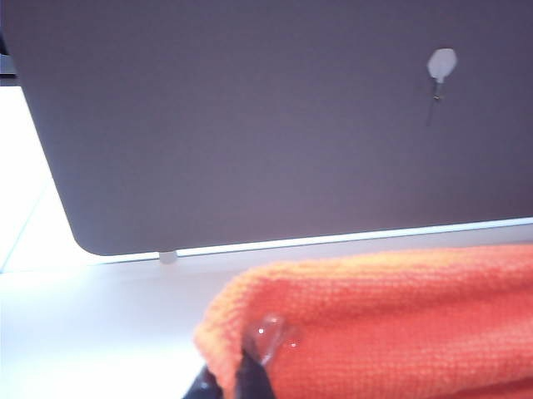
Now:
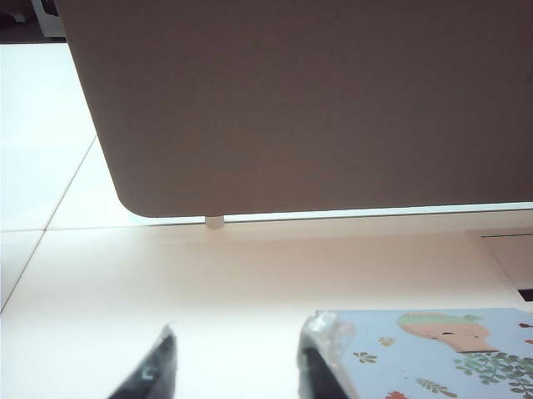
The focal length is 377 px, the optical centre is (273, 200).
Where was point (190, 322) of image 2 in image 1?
[146, 352]
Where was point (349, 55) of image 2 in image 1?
[279, 108]
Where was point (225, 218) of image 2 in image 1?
[178, 252]
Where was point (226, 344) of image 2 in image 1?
[181, 370]
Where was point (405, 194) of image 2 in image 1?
[340, 223]
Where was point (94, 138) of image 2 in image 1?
[49, 181]
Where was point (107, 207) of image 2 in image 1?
[62, 248]
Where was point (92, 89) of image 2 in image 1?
[50, 141]
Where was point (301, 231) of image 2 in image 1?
[250, 260]
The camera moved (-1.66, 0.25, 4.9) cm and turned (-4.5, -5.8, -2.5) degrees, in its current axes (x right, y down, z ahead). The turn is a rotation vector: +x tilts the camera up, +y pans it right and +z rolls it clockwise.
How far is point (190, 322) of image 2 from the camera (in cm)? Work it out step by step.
Match in image 1: (146, 352)
Lens distortion: small
Without the rotation = (146, 352) rotated by (4.5, 5.8, 2.5) degrees = (185, 310)
Parallax in y = 310 - 322 = -12 px
Pixels from centre = 310 - 200 = 110 px
Depth = (focal length * move down - pixels from centre * move ahead) / parallax = (377 * 0.25 - 110 * 4.9) / (-12) = (94.25 - 539) / (-12) = -444.75 / (-12) = 37.1 cm
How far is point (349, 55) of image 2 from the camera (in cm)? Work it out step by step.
Match in image 1: (279, 108)
Lens distortion: small
Without the rotation = (279, 108) rotated by (4.5, 5.8, 2.5) degrees = (323, 76)
Parallax in x = 323 - 349 = -26 px
Pixels from centre = 323 - 273 = 50 px
Depth = (focal length * move right - pixels from centre * move ahead) / parallax = (377 * (-1.66) - 50 * 4.9) / (-26) = (-625.82 - 245) / (-26) = -870.82 / (-26) = 33.5 cm
